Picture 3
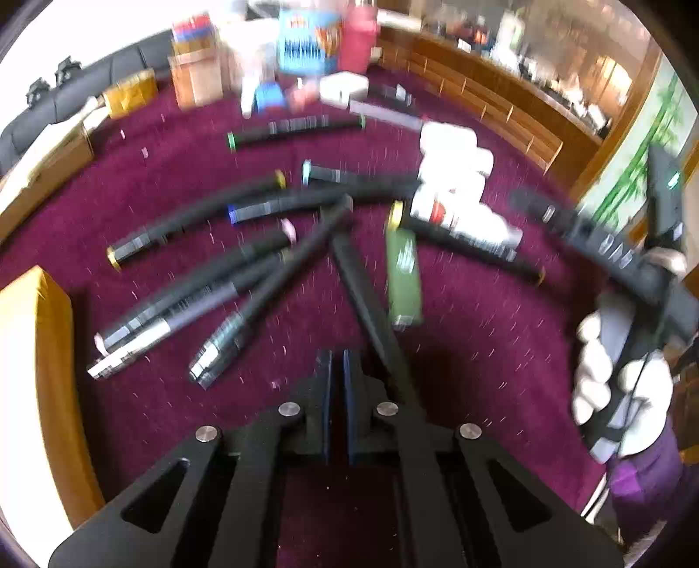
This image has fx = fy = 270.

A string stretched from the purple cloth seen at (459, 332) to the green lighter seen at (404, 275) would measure 0.052 m.
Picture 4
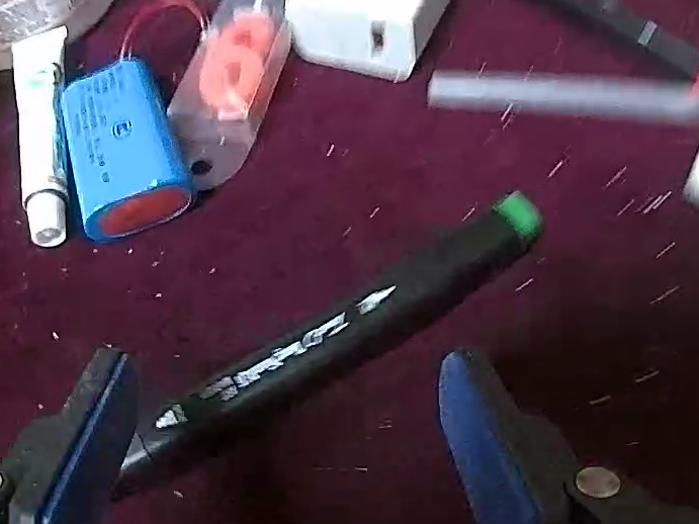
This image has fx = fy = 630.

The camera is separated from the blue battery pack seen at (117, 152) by 0.190 m.
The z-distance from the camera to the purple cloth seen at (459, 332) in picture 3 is 0.158 m.
